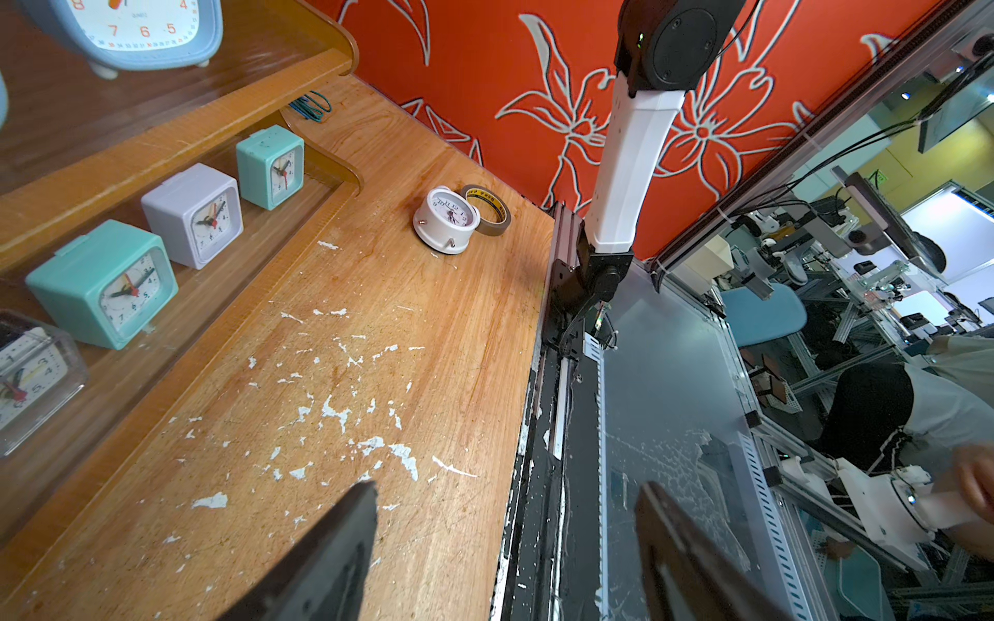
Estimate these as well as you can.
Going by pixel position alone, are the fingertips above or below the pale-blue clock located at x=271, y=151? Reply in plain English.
The fingertips appear below the pale-blue clock located at x=271, y=151 in the 2D image.
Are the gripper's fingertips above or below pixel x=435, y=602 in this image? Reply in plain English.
In the image, the gripper's fingertips are above pixel x=435, y=602.
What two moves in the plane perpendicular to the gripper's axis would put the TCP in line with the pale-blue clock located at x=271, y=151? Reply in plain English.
To line the gripper up with the pale-blue clock located at x=271, y=151 in its own frame, it should move 22.3 centimeters left and 5.6 centimeters up.
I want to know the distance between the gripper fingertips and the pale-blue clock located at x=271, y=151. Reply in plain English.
Distance from the fingertips to the pale-blue clock located at x=271, y=151: 37.6 centimeters.
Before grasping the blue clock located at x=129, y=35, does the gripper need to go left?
Yes
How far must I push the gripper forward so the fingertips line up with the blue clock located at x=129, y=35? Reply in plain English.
The along-axis distance from the fingertips to the blue clock located at x=129, y=35 works out to 18.8 centimeters.
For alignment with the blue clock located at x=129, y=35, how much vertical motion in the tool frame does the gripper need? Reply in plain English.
In the gripper's frame, the blue clock located at x=129, y=35 sits relative to its pointing line, up or down, at 12.6 centimeters up.
